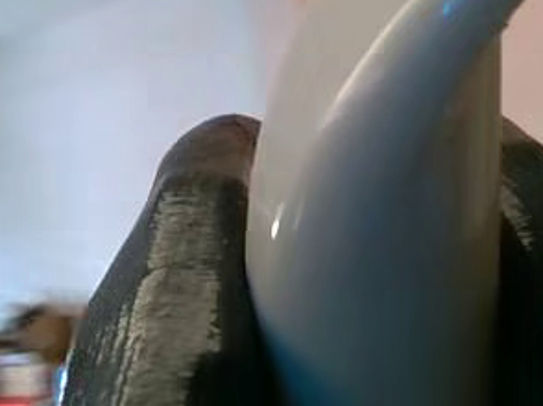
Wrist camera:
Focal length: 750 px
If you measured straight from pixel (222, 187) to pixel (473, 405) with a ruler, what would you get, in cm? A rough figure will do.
around 3 centimeters
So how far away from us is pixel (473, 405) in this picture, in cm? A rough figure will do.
around 6 centimeters
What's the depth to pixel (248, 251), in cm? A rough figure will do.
around 6 centimeters
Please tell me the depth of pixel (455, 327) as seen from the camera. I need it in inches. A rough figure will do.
around 2 inches
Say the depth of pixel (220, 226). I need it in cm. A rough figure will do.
around 6 centimeters
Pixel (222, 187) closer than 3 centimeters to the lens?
no
